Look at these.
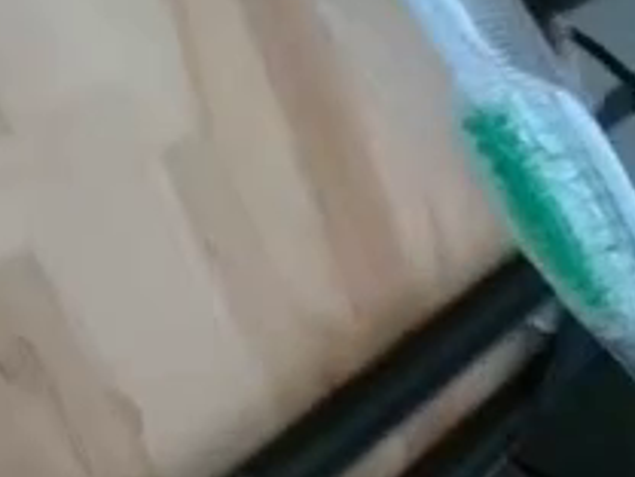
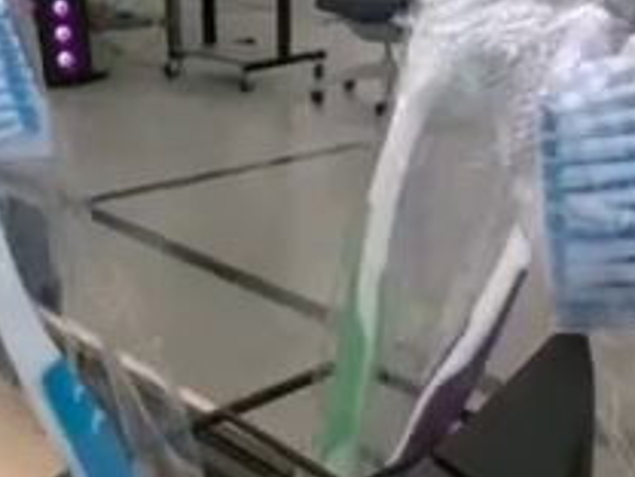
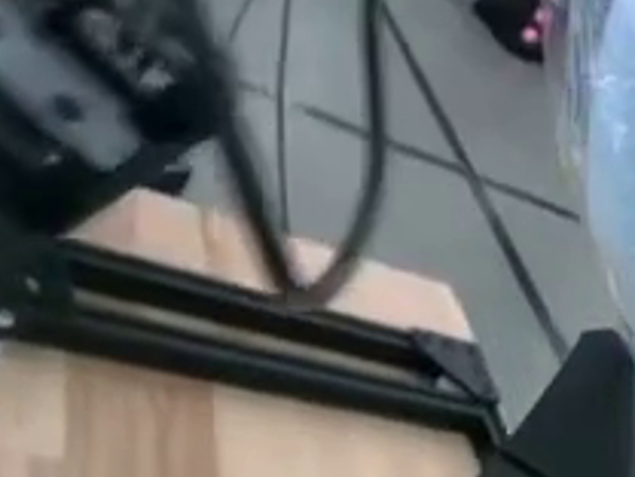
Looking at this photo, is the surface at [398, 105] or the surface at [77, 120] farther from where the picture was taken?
My answer is the surface at [398, 105].

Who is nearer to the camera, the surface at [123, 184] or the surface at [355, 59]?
The surface at [123, 184] is nearer the lens.

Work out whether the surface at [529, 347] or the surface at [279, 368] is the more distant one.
The surface at [529, 347] is further away.

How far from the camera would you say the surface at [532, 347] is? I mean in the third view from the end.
42.5 cm or so.

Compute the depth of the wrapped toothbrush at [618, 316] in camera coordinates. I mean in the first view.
Its depth is about 9.2 cm.

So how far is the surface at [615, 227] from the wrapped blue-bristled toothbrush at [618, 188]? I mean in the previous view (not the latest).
That's roughly 0.4 cm.

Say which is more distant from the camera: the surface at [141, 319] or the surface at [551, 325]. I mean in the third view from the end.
The farther one is the surface at [551, 325].

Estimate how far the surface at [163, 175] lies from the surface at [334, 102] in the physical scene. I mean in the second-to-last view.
Estimated: 127.3 cm.

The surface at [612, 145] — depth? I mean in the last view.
Approximately 10.1 cm.

